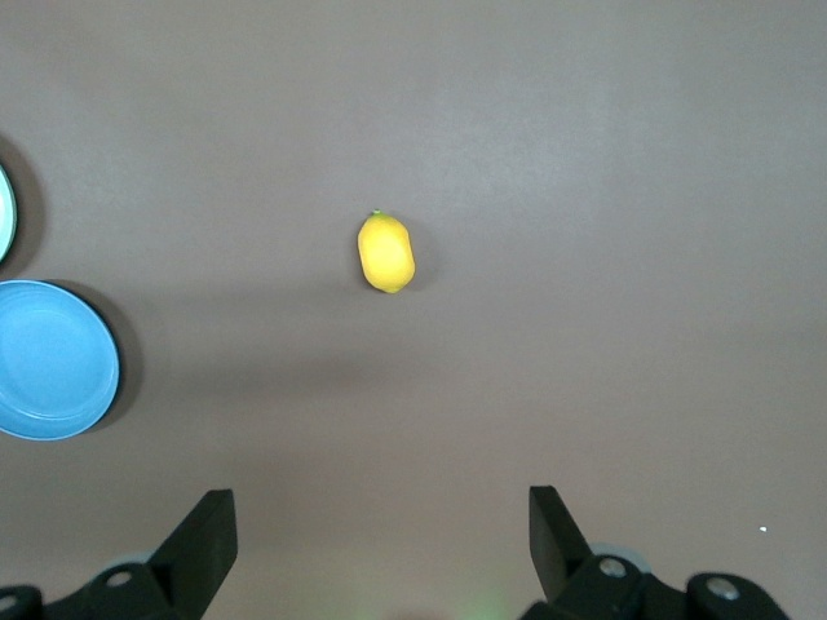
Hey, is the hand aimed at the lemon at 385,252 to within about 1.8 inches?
No.
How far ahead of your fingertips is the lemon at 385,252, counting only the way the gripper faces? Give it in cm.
37.7 centimeters ahead.
